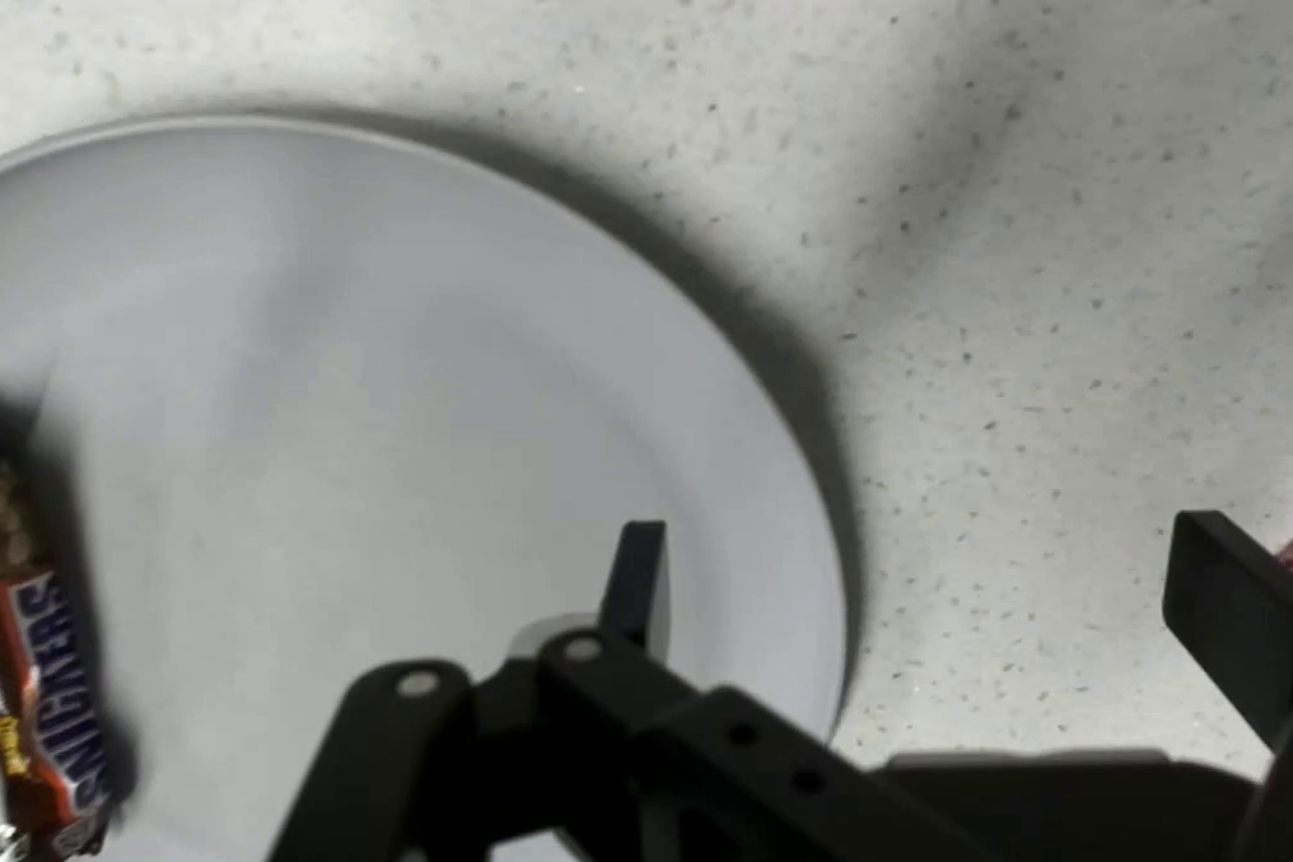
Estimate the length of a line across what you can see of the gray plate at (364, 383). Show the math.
Actual size: about 18.1 cm
Opposite edges: (78, 539), (765, 396)
Size in pixels = sqrt((765 - 78)^2 + (539 - 396)^2) = 702 px
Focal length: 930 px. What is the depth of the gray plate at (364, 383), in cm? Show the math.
Depth = focal length * actual size / size in pixels = 930 * 18.1 / 702 = 24.0 cm
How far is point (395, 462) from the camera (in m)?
0.234
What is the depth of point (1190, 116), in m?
0.212
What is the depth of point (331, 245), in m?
0.209
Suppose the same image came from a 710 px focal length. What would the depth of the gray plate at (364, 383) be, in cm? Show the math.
Depth = focal length * actual size / size in pixels = 710 * 18.1 / 702 = 18.3 cm
